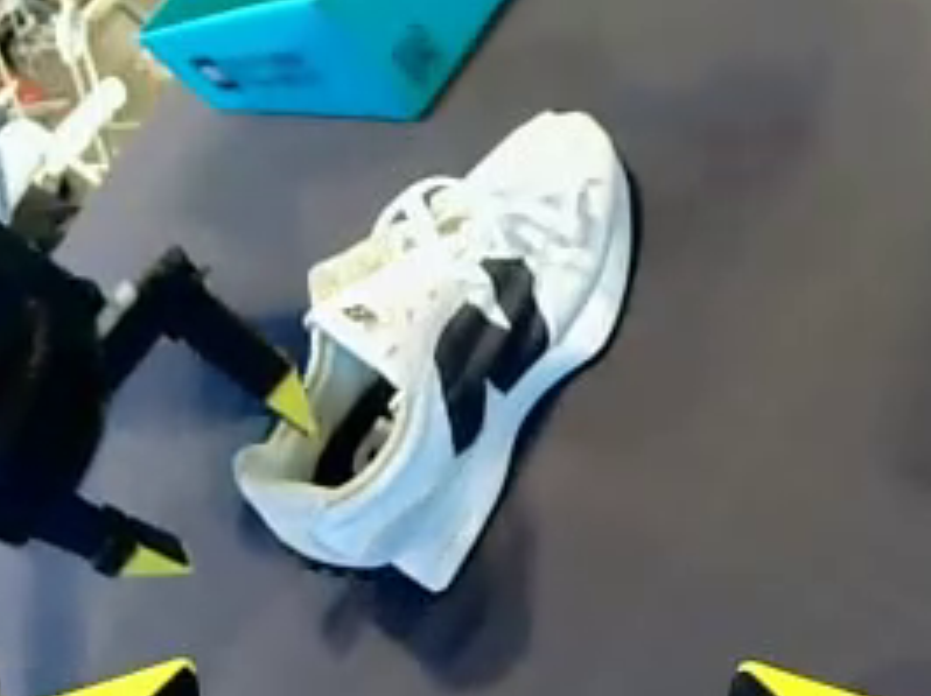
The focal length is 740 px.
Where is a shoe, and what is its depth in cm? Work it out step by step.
Position in the image: (484, 285)
Opposite edges: (331, 262), (539, 397)
Apparent size = sqrt((539 - 331)**2 + (397 - 262)**2) = 248 px
Physical size ~ 12.7 cm
Depth = focal length * physical size / apparent size = 740 * 12.7 / 248 = 37.9 cm
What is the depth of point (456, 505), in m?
0.368
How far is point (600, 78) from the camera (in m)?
0.477
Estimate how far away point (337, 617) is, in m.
0.413
